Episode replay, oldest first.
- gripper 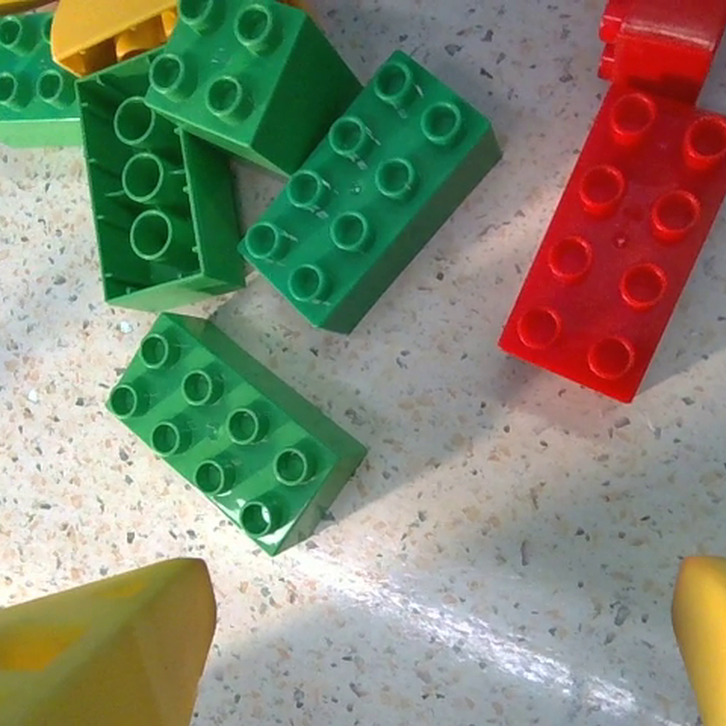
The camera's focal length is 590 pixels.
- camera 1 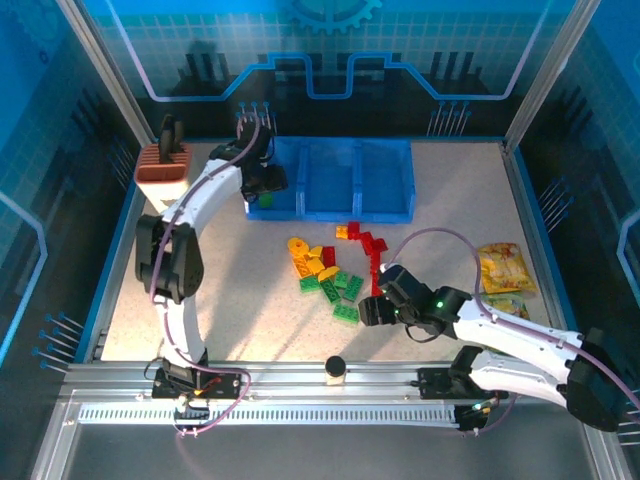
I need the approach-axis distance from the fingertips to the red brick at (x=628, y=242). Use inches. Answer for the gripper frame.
2.2 inches.
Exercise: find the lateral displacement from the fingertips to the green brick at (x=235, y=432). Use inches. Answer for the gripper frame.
2.0 inches to the left.
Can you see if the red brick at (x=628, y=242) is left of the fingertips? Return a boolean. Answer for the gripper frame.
False
